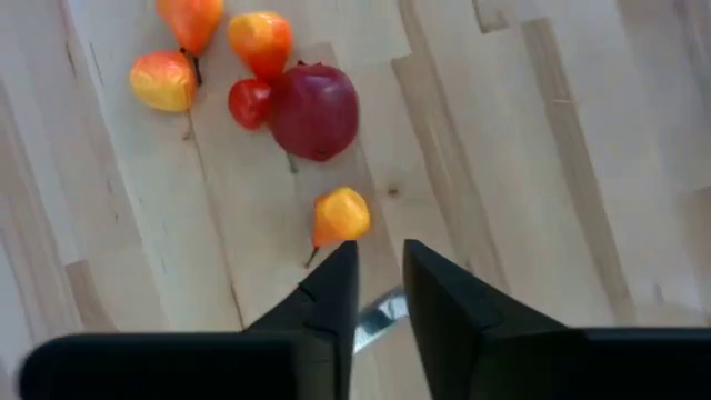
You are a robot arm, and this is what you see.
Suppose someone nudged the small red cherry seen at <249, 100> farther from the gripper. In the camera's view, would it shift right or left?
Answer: left
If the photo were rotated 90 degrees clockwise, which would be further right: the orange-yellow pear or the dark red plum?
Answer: the dark red plum
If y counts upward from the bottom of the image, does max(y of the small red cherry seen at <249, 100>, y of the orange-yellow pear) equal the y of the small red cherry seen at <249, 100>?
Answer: yes
